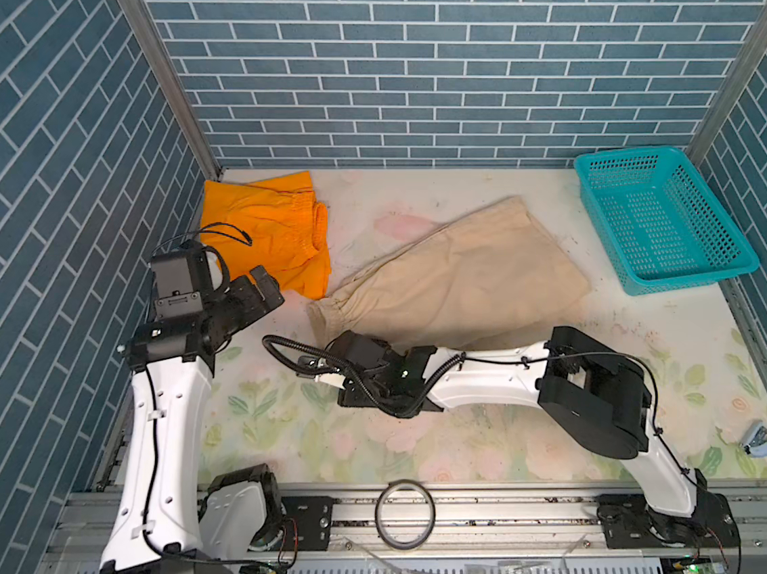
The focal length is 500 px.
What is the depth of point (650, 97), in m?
1.13
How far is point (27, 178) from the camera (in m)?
0.70
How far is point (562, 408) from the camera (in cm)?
49.4
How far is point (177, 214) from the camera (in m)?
1.13
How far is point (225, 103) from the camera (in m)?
1.14
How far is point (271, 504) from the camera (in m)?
0.68
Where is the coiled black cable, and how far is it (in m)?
(432, 500), 0.775 m
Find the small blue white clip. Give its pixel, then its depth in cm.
(755, 445), 81.4 cm
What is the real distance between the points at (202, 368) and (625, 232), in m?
0.92
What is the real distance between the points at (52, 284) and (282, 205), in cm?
44.6
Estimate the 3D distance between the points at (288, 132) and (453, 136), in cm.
40.1
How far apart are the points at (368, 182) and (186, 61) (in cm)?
47.5
